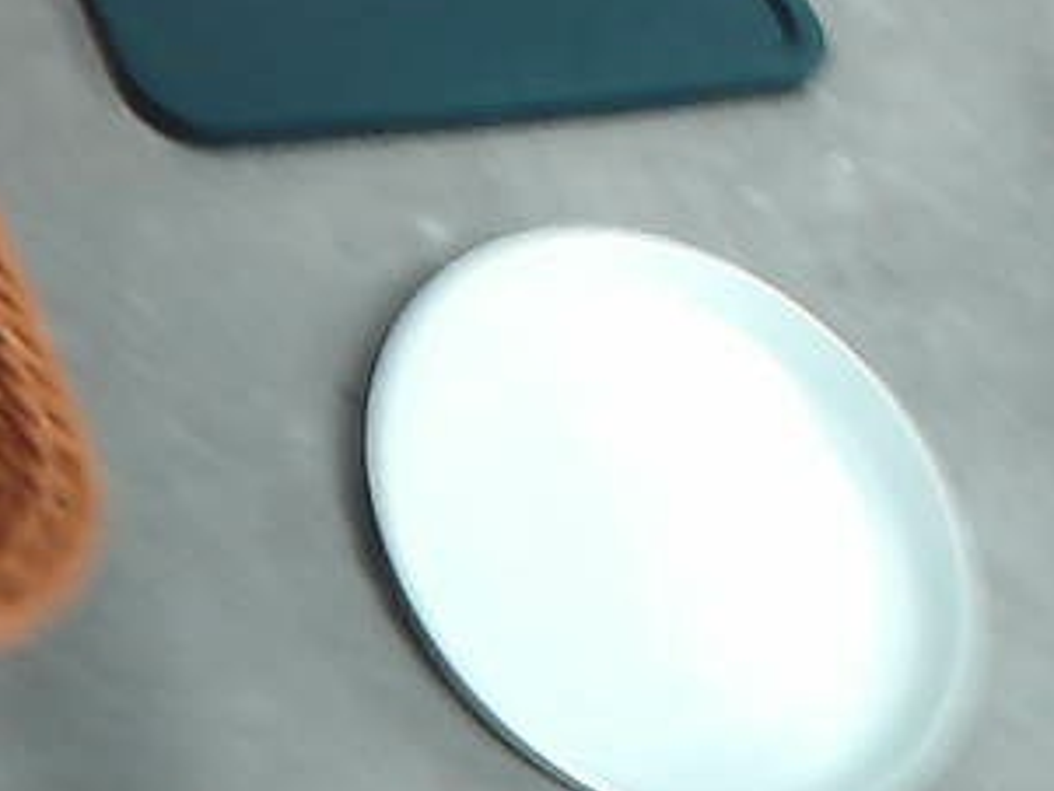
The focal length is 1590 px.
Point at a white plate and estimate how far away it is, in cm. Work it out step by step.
Position in the image: (670, 530)
Opposite edges: (423, 290), (918, 785)
Apparent span = sqrt((918 - 423)^2 + (785 - 290)^2) = 700 px
Physical span ≈ 19.3 cm
Distance from the camera = focal length * physical span / apparent span = 1590 * 19.3 / 700 = 43.8 cm
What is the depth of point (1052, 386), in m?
0.565
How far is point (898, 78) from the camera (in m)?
0.610
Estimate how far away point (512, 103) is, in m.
0.501
